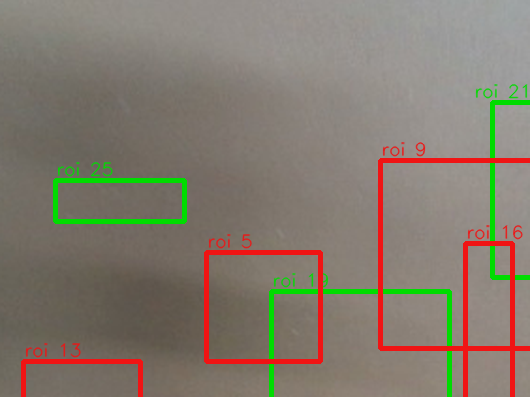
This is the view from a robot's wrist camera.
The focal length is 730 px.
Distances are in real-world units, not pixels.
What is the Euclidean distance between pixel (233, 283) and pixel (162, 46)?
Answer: 0.098 m.
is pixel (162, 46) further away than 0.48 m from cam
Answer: No.
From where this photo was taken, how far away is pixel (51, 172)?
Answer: 0.297 m.
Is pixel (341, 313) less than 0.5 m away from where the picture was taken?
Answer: Yes.
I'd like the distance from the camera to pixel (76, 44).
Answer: 0.283 m.
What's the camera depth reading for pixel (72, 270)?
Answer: 0.308 m.
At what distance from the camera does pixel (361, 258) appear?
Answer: 0.300 m.
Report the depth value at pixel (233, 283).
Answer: 0.306 m.
